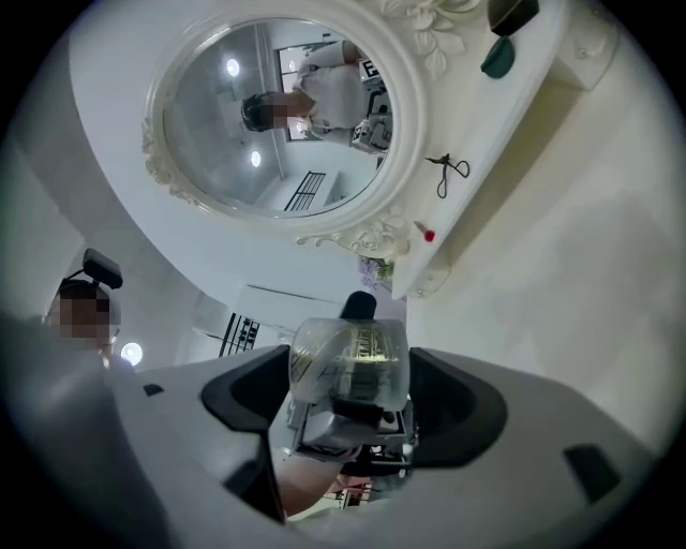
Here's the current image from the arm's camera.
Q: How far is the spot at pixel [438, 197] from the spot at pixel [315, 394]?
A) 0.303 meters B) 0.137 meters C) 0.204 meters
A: A) 0.303 meters
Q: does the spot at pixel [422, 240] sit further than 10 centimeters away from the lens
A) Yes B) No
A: A) Yes
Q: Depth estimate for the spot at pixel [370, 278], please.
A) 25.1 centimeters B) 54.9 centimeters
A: B) 54.9 centimeters
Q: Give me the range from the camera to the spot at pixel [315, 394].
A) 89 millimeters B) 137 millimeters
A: A) 89 millimeters
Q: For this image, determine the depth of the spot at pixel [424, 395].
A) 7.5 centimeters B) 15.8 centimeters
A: A) 7.5 centimeters
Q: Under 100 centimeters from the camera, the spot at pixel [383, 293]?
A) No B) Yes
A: B) Yes
